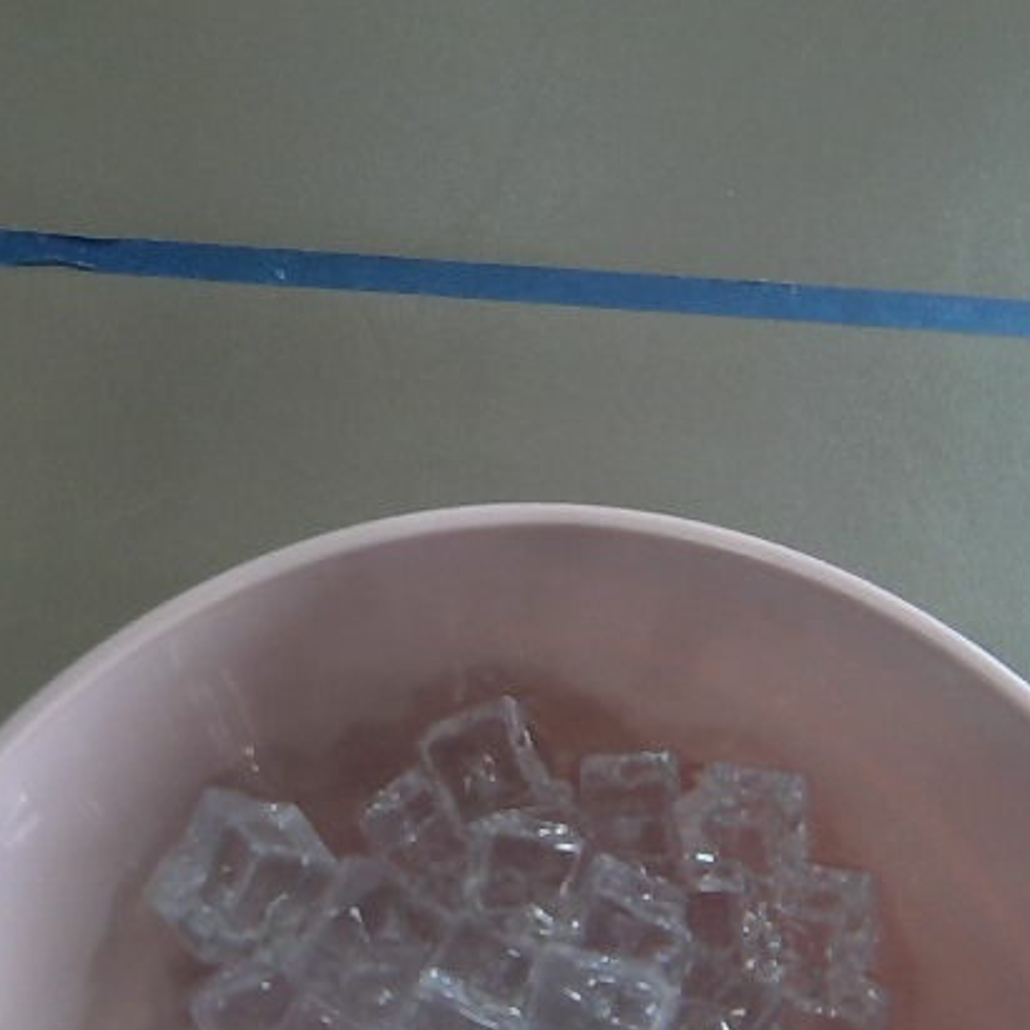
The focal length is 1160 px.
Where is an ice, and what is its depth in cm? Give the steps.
Pixel: (237, 885)
Opposite edges: (178, 931), (297, 812)
Size in the image = sqrt((297 - 178)^2 + (931 - 812)^2) = 168 px
True size ≈ 2.9 cm
Distance = focal length * true size / size in the image = 1160 * 2.9 / 168 = 20.0 cm
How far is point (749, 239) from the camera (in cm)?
29.5
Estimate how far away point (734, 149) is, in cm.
30.2
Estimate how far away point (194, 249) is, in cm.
29.0
